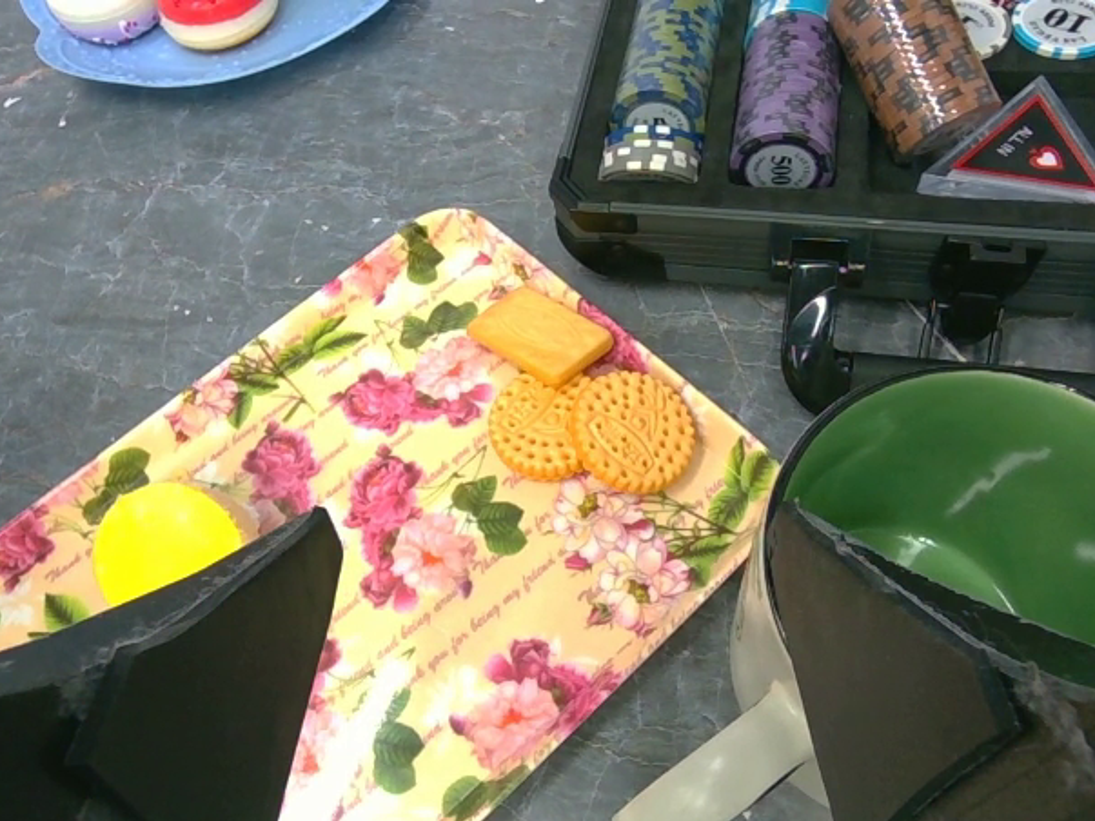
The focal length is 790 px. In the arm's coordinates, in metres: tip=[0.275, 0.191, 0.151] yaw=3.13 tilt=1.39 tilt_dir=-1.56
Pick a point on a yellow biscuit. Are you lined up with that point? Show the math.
Yellow biscuit: at (551, 340)
Spot straight below the gripper: (603, 675)
Offset right in the image ~ -0.017 m
Offset up in the image ~ 0.130 m
Image right, in the arm's axes = (cos(yaw), sin(yaw)) = (cos(3.13), sin(3.13)) = (-1.000, 0.012)
Image up, in the arm's axes = (-sin(yaw), cos(yaw)) = (-0.012, -1.000)
Move = offset right * image right + offset up * image up = -0.017 * (-1.000, 0.012) + 0.130 * (-0.012, -1.000) = (0.015, -0.130) m
Goal = tip + move = (0.275, 0.191) + (0.015, -0.130) = (0.290, 0.061) m
Distance to move = sqrt(0.015**2 + (-0.130)**2) = 0.131 m
Lined up (within 0.02 m)? 0.131 >= 0.02, so no
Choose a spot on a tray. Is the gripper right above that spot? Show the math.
Tray: at (487, 643)
Spot straight below the gripper: (603, 675)
Offset right in the image ~ -0.042 m
Offset up in the image ~ 0.014 m
Image right, in the arm's axes = (cos(yaw), sin(yaw)) = (cos(3.13), sin(3.13)) = (-1.000, 0.012)
Image up, in the arm's axes = (-sin(yaw), cos(yaw)) = (-0.012, -1.000)
Move = offset right * image right + offset up * image up = -0.042 * (-1.000, 0.012) + 0.014 * (-0.012, -1.000) = (0.042, -0.015) m
Goal = tip + move = (0.275, 0.191) + (0.042, -0.015) = (0.317, 0.176) m
Distance to move = sqrt(0.042**2 + (-0.015)**2) = 0.045 m
Lined up (within 0.02 m)? 0.045 >= 0.02, so no
